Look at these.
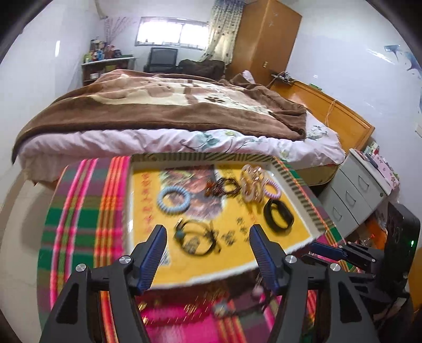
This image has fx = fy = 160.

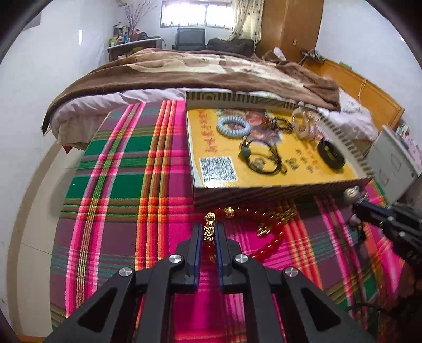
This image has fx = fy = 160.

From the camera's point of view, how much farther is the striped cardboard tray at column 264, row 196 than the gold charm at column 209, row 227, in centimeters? 2.4
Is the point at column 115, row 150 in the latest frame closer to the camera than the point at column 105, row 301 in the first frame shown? no
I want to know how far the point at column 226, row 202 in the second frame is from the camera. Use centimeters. 14.9
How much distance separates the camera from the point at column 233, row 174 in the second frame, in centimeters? 18.5
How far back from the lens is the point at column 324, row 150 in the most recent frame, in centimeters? 22.1
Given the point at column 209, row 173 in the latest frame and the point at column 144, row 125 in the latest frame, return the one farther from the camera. point at column 144, row 125 in the latest frame
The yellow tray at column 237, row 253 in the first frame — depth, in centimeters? 21.4
